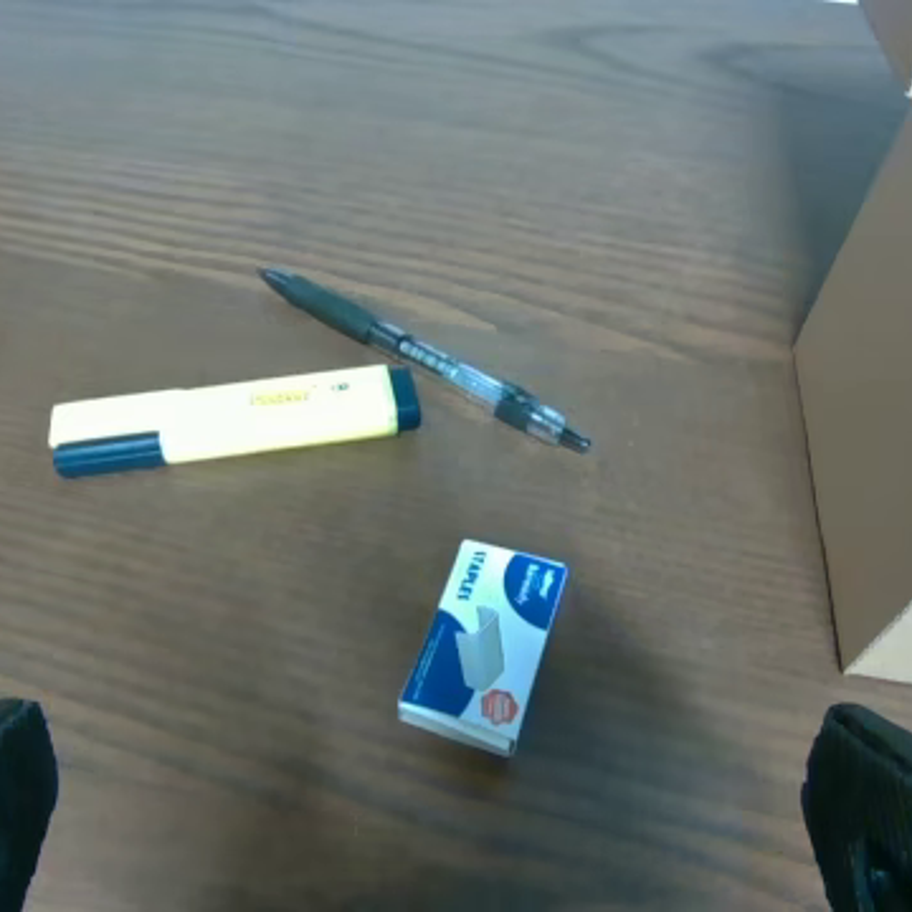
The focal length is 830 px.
Measured left/right from the fingertips, the highlighter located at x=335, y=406 sits 2.8 cm to the left.
Right now, the dark blue cap located at x=117, y=454 is 19.0 cm from the gripper tips.
The forward distance from the fingertips along the tool axis to the highlighter is 17.6 cm.
Measured sideways from the fingers, the position of the pen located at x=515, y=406 is 3.1 cm to the right.
The forward offset of the pen from the gripper's fingertips along the approach axis is 18.7 cm.
